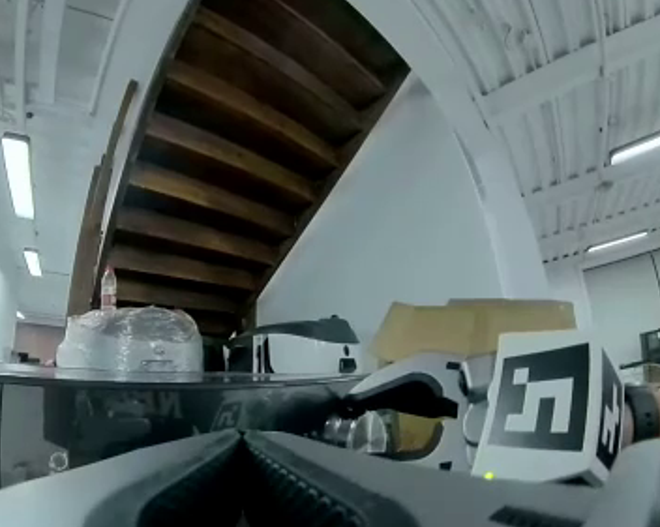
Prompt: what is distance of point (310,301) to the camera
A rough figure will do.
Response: About 195 centimetres

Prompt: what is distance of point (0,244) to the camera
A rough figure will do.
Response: About 194 centimetres

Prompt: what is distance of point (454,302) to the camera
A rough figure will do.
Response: About 141 centimetres

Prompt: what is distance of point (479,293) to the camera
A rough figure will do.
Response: About 136 centimetres

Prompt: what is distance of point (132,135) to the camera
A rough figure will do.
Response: About 105 centimetres

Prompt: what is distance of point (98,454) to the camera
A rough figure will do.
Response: About 10 centimetres

